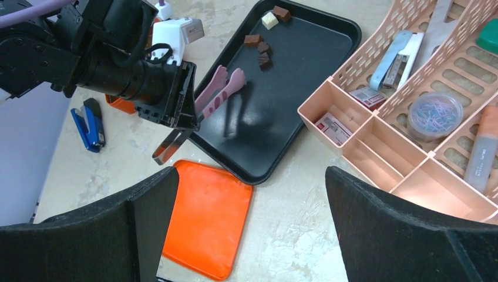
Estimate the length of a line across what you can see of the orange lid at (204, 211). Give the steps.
Real size: about 18.8 cm
Opposite edges: (189, 268), (216, 168)
Size in the image = sqrt((216 - 189)^2 + (268 - 168)^2) = 104 px
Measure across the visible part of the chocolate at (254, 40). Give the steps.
Real size: about 4.0 cm
Opposite edges: (244, 41), (263, 40)
Size in the image = sqrt((263 - 244)^2 + (41 - 40)^2) = 19 px
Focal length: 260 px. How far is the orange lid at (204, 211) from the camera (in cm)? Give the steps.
Depth = focal length * real size / size in the image = 260 * 18.8 / 104 = 47.0 cm
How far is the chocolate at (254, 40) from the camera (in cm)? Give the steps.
Depth = focal length * real size / size in the image = 260 * 4.0 / 19 = 54.7 cm
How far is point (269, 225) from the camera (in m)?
0.433
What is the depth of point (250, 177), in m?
0.462
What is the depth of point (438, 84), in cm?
38.6
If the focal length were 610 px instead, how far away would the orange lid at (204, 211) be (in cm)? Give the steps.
Depth = focal length * real size / size in the image = 610 * 18.8 / 104 = 110.3 cm
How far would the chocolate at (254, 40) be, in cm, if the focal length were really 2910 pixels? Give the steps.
Depth = focal length * real size / size in the image = 2910 * 4.0 / 19 = 612.6 cm
